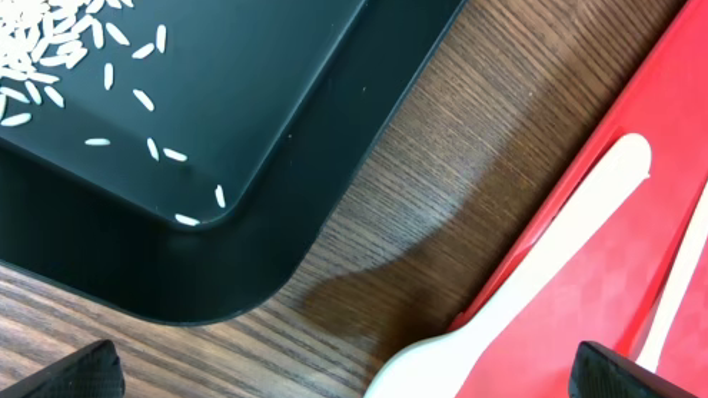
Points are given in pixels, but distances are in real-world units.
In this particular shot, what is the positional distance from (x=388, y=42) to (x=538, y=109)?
7.7 cm

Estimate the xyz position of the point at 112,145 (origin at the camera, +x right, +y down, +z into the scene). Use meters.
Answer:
(-0.067, -0.015, 0.128)

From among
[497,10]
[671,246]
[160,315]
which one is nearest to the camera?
[160,315]

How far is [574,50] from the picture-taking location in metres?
0.167

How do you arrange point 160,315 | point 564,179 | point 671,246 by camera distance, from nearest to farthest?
point 160,315 < point 564,179 < point 671,246

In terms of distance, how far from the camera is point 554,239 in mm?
164

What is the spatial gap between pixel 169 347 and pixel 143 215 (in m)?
0.046

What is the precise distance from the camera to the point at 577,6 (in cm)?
16.3

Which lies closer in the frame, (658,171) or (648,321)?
(658,171)

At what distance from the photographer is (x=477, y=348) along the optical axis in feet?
0.509

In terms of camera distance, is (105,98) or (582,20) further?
(582,20)

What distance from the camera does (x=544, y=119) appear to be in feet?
0.560

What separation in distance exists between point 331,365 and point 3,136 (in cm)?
12.4

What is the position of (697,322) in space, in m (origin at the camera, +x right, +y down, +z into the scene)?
(0.169, 0.061, 0.227)

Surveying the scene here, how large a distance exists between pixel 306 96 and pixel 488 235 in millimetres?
87

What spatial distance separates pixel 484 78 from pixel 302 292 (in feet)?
0.315

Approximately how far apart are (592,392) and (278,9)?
0.122 metres

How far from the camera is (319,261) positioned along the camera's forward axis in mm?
158

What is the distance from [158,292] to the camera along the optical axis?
0.110 metres

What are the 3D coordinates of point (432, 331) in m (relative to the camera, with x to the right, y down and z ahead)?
(0.030, 0.051, 0.180)

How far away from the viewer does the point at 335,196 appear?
0.107 metres

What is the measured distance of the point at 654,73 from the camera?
0.178 metres

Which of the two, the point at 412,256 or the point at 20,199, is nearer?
the point at 20,199
